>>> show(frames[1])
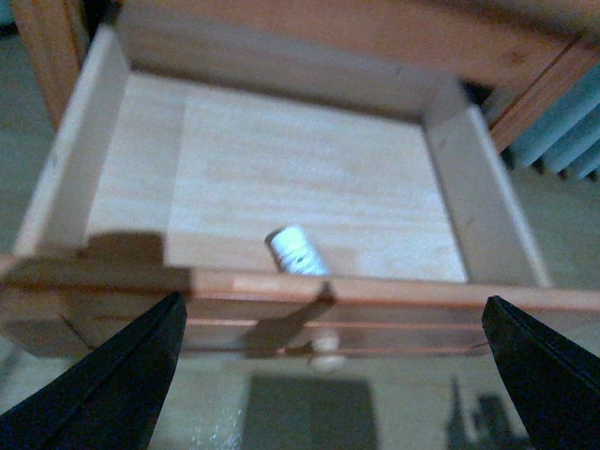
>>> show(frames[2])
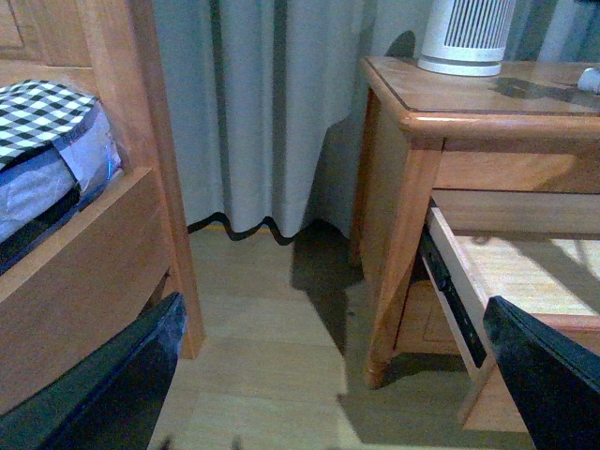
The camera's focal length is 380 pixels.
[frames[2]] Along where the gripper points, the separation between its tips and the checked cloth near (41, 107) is 0.319 m.
